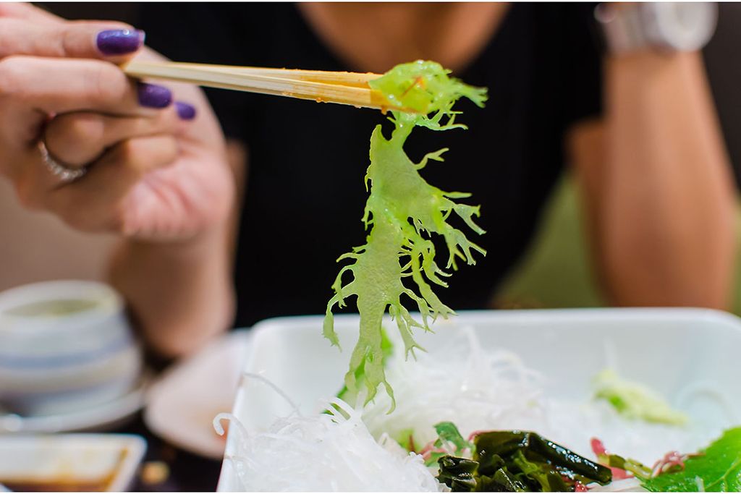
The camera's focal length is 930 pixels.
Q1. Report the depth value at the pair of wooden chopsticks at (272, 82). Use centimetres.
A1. 35.2 centimetres

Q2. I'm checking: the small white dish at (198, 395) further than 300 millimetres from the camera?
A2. Yes

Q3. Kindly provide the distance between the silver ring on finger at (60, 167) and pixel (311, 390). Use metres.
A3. 0.151 metres

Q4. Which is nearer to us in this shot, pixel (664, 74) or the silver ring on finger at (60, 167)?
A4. The silver ring on finger at (60, 167)

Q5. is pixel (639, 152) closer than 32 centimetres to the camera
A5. No

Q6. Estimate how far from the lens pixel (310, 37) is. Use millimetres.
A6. 708 millimetres

